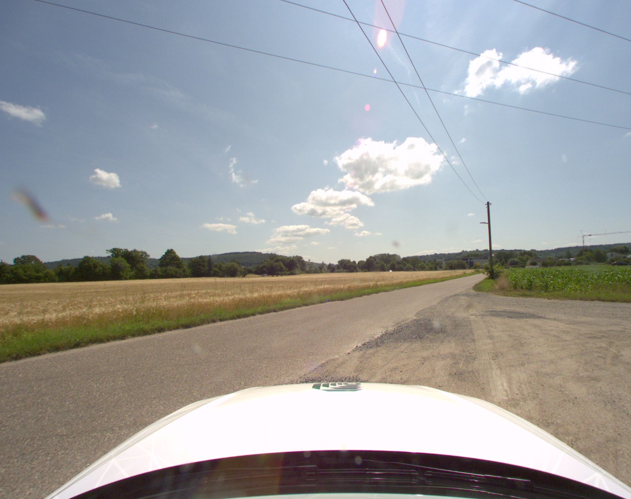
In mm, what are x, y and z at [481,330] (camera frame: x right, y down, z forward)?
(3831, 1832, 6523)

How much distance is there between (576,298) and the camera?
1133cm

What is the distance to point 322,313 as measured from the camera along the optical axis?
32.5 feet

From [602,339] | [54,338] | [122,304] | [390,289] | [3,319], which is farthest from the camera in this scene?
[390,289]

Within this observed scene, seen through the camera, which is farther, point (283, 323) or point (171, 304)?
point (171, 304)

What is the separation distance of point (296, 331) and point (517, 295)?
12083mm

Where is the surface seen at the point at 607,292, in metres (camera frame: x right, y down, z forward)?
(12.17, 1.73, 11.55)

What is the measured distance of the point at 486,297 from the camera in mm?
13480

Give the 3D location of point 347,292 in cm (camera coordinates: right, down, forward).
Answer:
(179, 234, 1596)

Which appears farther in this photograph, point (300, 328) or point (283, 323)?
point (283, 323)

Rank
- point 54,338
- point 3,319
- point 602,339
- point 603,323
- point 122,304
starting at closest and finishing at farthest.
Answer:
1. point 602,339
2. point 54,338
3. point 603,323
4. point 3,319
5. point 122,304

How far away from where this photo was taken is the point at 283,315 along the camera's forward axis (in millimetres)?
9904

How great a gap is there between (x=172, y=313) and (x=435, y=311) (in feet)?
28.0

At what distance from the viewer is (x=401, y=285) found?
2541 centimetres

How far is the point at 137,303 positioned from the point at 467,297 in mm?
13632

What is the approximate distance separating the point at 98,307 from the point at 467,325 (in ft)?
35.1

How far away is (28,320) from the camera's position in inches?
285

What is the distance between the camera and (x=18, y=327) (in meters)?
6.94

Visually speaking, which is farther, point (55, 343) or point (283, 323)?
point (283, 323)

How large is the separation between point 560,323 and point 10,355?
38.1 ft

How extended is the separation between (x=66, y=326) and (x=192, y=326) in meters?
2.78

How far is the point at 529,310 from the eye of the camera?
9.42m

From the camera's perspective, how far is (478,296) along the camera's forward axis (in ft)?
46.2
